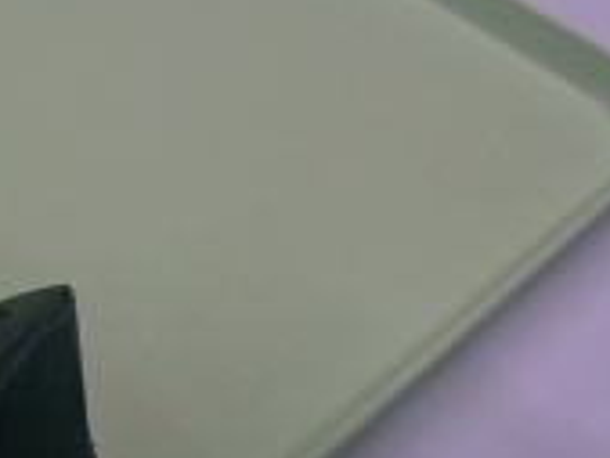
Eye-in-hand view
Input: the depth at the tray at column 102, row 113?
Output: 21.0cm
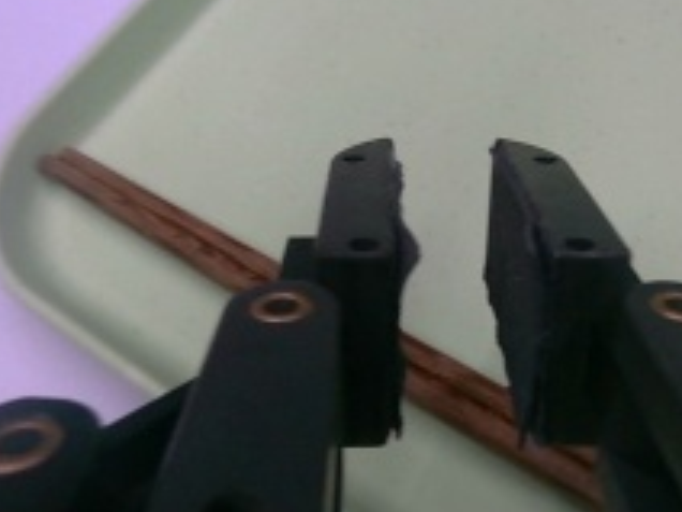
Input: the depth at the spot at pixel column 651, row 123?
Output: 15.7cm
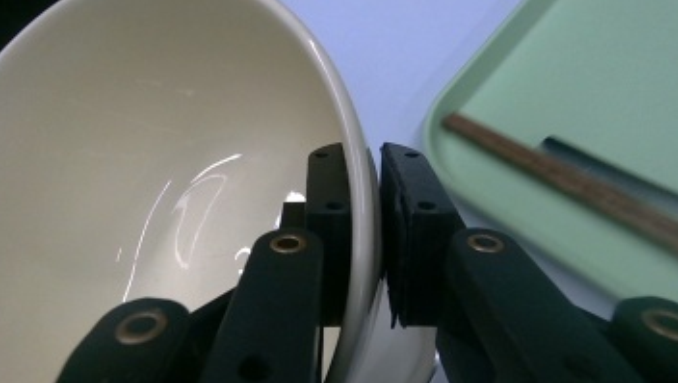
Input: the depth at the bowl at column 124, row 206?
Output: 17.8cm
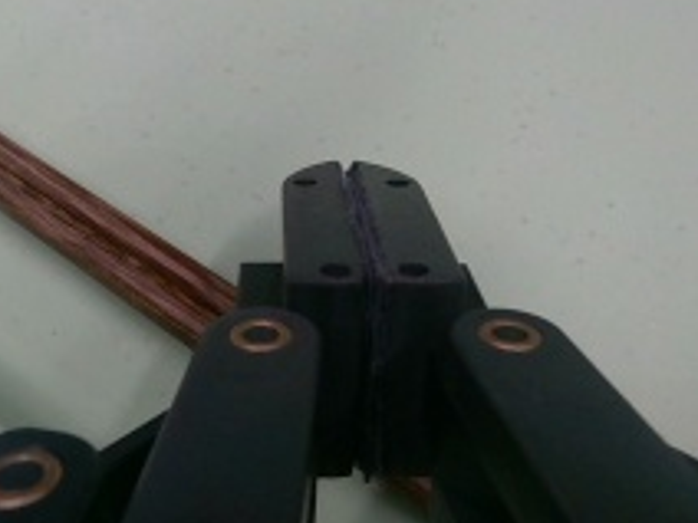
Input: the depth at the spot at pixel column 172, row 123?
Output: 12.3cm
